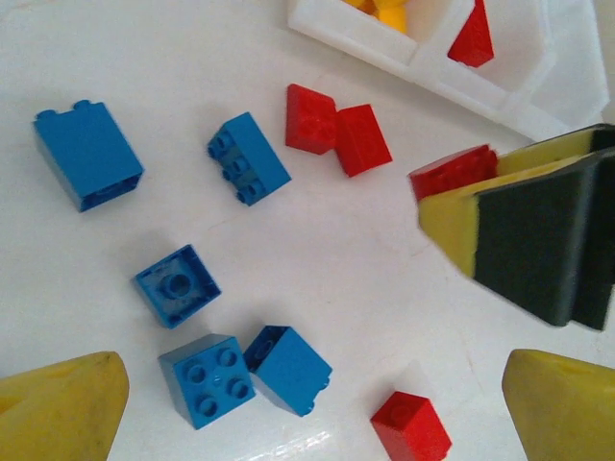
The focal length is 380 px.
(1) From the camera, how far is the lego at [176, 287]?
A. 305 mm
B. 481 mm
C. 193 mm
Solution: C.
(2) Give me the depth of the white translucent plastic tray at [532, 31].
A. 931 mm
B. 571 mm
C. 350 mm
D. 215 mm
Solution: C.
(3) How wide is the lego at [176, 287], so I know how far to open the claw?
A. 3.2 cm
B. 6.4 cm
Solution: A.
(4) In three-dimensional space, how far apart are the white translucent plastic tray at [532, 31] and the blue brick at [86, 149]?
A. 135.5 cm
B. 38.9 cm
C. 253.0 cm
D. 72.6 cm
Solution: B.
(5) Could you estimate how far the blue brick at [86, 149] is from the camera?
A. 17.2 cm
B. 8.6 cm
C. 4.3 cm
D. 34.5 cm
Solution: A.
